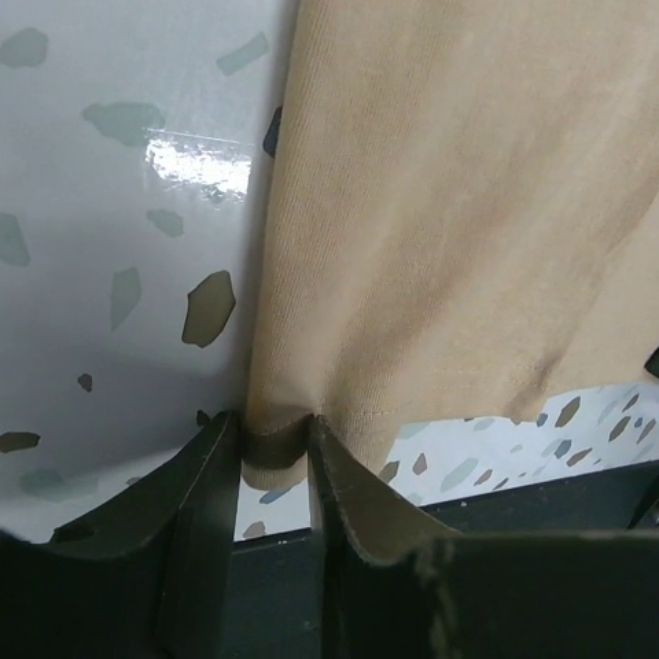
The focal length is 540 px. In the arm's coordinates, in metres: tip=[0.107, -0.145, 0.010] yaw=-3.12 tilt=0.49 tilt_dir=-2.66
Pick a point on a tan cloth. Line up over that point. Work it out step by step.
Tan cloth: pixel (501, 206)
Where the gripper would land: (271, 422)
Gap right in the picture: about 0.070 m
Gap up in the picture: about 0.050 m
Picture right, in the arm's axes = (cos(yaw), sin(yaw)) = (cos(-3.12), sin(-3.12)) = (-1.000, -0.022)
Picture up, in the arm's axes = (-sin(yaw), cos(yaw)) = (0.022, -1.000)
Move = gap right * picture right + gap up * picture up = 0.070 * (-1.000, -0.022) + 0.050 * (0.022, -1.000) = (-0.069, -0.052) m
Target = tip + move = (0.107, -0.145) + (-0.069, -0.052) = (0.038, -0.197) m
Distance to move = sqrt((-0.069)^2 + (-0.052)^2) = 0.086 m
Lined up before moving (within 0.02 m)? 0.086 >= 0.02, so no
